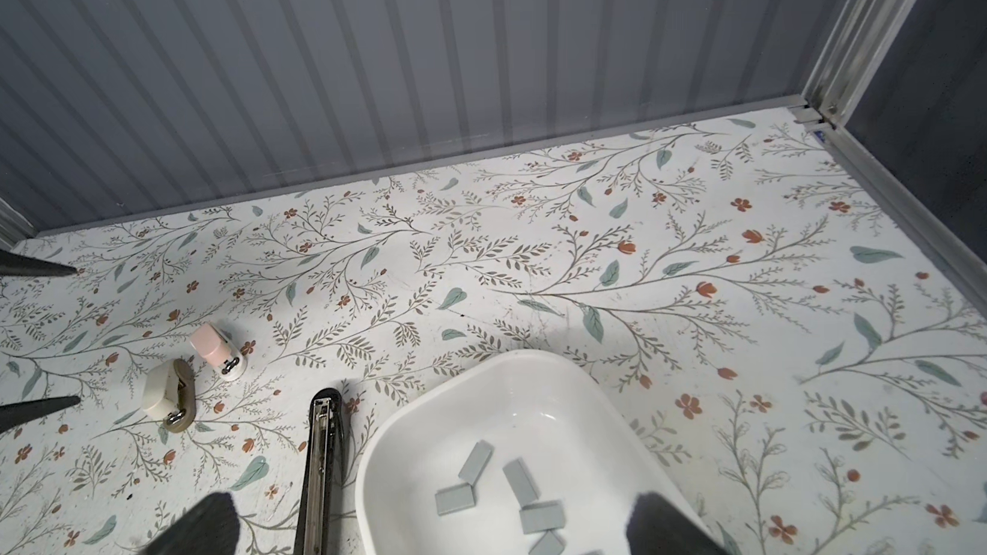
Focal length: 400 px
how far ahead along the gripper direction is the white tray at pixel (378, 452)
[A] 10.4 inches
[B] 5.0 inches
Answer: B
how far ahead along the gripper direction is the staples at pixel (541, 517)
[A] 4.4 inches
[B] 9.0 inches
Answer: A
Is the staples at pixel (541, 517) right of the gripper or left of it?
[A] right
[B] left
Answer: A
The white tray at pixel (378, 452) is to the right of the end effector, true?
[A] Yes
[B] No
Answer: B
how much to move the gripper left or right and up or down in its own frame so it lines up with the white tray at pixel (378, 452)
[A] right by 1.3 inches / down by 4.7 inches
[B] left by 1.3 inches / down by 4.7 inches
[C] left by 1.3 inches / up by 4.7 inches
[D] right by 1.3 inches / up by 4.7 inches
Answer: B
